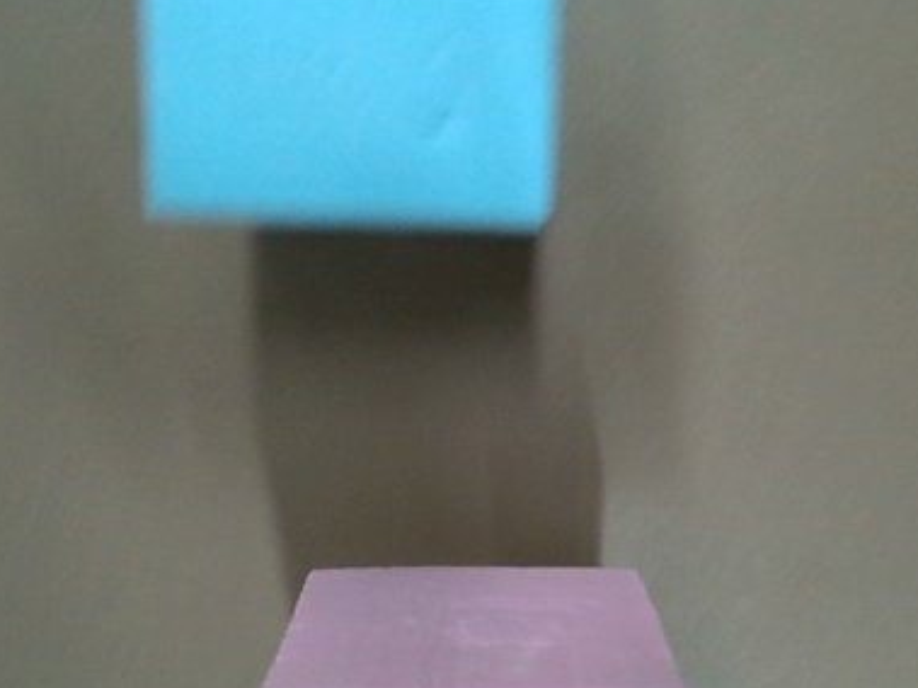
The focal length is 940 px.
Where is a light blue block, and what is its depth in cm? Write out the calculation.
Pixel: (352, 1)
Endpoints: (141, 37), (558, 37)
Size in the image = 558 - 141 = 417 px
Actual size ≈ 6.0 cm
Distance from the camera = focal length · actual size / size in the image = 940 · 6.0 / 417 = 13.5 cm
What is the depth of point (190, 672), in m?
0.21
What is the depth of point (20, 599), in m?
0.21
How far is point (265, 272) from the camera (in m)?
0.20
